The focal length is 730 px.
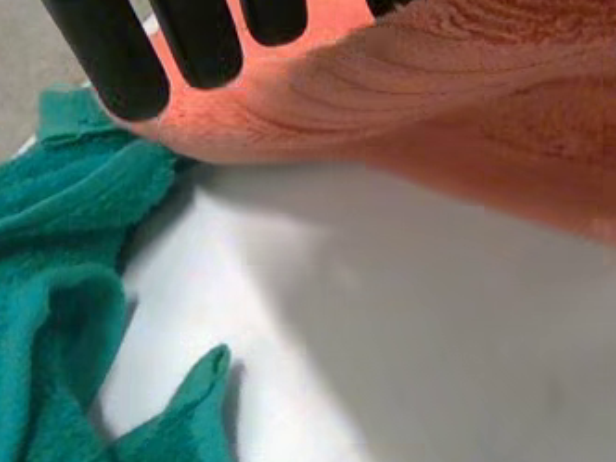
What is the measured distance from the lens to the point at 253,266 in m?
0.22

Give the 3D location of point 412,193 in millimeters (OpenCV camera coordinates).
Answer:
(27, -10, 184)

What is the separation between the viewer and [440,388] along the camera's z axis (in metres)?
0.14

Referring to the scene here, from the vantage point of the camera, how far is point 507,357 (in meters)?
0.13

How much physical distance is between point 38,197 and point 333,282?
128 mm

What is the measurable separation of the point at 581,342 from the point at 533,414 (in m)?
0.01

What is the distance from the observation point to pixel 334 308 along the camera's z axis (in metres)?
0.18

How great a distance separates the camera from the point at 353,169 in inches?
8.29

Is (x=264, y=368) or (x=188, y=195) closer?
(x=264, y=368)

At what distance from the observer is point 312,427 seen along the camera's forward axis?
0.16 metres

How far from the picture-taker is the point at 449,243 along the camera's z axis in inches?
6.46

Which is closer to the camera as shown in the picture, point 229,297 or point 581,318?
point 581,318

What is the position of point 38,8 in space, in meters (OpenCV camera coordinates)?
(-0.220, -0.182, 0.601)

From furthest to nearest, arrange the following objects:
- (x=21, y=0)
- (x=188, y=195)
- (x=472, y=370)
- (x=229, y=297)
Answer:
(x=21, y=0)
(x=188, y=195)
(x=229, y=297)
(x=472, y=370)

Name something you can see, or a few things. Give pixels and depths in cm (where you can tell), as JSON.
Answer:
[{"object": "bench", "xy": [551, 436], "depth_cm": 11.8}, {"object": "orange towel", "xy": [496, 86]}]

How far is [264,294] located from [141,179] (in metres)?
0.08

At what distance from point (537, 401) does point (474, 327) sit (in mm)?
24

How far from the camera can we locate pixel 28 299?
0.22 metres
